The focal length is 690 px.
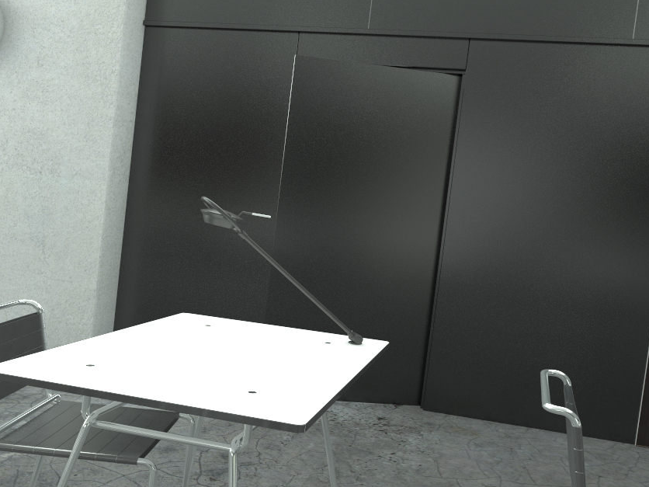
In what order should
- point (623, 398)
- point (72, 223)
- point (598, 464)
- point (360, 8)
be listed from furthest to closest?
1. point (72, 223)
2. point (360, 8)
3. point (623, 398)
4. point (598, 464)

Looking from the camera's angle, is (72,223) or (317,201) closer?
(317,201)

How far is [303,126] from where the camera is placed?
3597mm

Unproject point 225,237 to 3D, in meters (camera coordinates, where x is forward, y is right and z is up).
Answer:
(3.95, -0.56, 0.04)

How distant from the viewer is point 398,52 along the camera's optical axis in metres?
3.68

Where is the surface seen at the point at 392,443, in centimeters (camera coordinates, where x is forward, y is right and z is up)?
(316, 31, -91)

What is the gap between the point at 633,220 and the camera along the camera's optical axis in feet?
11.0

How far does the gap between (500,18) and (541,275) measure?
135 cm

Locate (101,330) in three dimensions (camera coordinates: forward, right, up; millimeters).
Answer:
(4055, -1291, -503)

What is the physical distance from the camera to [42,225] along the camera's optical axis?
13.2 ft

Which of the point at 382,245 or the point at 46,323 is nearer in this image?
the point at 382,245

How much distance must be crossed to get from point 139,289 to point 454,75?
7.16 ft

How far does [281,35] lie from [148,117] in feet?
3.03

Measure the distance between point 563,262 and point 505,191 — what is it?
468 mm

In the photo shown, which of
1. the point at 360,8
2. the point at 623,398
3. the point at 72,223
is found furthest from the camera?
the point at 72,223

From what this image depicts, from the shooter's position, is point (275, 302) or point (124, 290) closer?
point (275, 302)

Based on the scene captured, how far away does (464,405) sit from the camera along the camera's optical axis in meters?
3.65

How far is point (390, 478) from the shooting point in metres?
2.75

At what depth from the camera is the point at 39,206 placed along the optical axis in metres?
4.02

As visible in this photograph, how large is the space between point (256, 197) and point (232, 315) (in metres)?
0.69

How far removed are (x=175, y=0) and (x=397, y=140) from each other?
156 cm

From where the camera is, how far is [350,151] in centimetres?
362

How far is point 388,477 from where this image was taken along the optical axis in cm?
276
